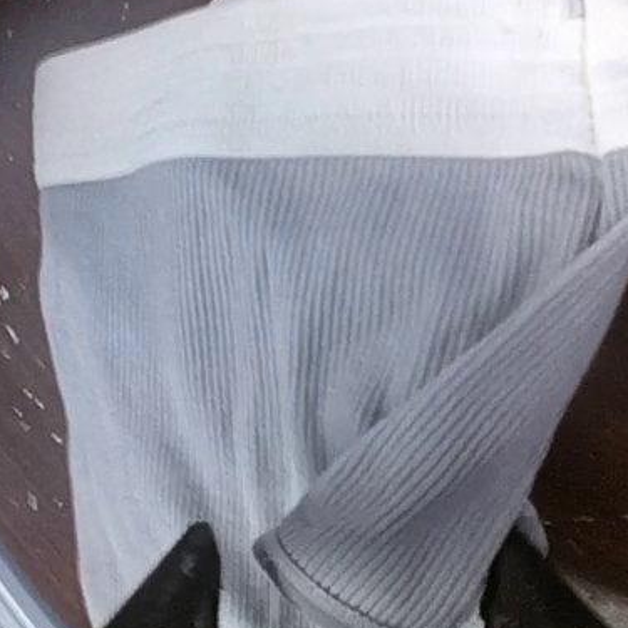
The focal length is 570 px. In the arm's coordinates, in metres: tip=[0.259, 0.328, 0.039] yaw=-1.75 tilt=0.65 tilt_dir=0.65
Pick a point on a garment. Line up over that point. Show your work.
Garment: pixel (350, 203)
Where the gripper would land: (349, 551)
Offset right in the picture ~ -0.004 m
Offset up in the picture ~ 0.062 m
Picture right, in the arm's axes = (cos(yaw), sin(yaw)) = (cos(-1.75), sin(-1.75)) = (-0.178, -0.984)
Picture up, in the arm's axes = (-sin(yaw), cos(yaw)) = (0.984, -0.178)
Move = offset right * picture right + offset up * picture up = -0.004 * (-0.178, -0.984) + 0.062 * (0.984, -0.178) = (0.062, -0.007) m
Target = tip + move = (0.259, 0.328) + (0.062, -0.007) = (0.321, 0.321) m
Length of the move = sqrt(0.062**2 + (-0.007)**2) = 0.062 m
Lined up before moving (within 0.02 m)? 0.062 >= 0.02, so no
